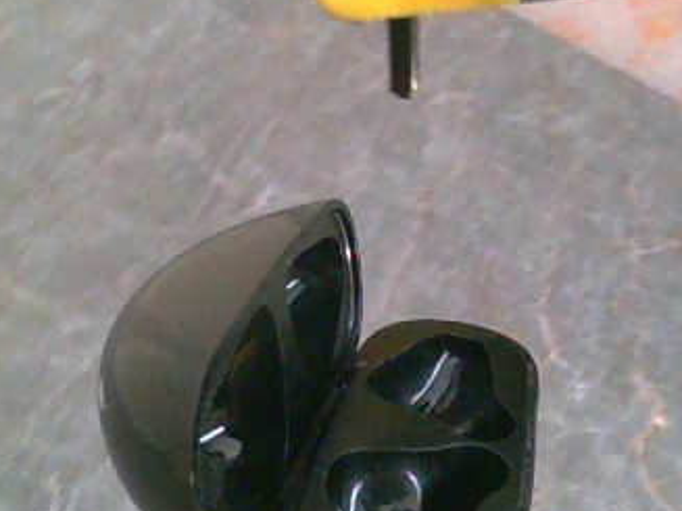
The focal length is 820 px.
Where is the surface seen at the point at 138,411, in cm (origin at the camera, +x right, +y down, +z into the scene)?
(-1.5, 1.2, 6.3)

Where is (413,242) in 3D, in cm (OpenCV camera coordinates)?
(4.4, -0.7, 49.1)

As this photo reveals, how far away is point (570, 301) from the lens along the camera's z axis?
0.484 meters

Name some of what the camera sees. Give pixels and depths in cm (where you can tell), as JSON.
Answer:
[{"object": "black earbud", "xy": [405, 59]}, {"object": "open black charging case", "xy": [418, 476], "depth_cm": 7.6}, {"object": "table", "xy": [30, 59], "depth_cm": 53.4}]

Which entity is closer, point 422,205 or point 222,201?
point 222,201

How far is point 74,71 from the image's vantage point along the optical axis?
0.535m

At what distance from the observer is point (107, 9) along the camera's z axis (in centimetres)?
59.2

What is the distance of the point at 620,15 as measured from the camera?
723mm

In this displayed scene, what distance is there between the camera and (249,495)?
0.071m

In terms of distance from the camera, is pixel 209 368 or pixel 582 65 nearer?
pixel 209 368

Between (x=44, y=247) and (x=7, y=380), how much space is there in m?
0.084

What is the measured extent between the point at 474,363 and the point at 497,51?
613 mm

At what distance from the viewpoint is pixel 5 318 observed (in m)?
0.395

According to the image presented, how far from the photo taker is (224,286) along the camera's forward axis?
0.235 ft

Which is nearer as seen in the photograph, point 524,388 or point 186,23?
point 524,388

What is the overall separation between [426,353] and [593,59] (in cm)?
66.0

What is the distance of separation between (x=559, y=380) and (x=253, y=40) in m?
0.332

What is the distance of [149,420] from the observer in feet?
0.204
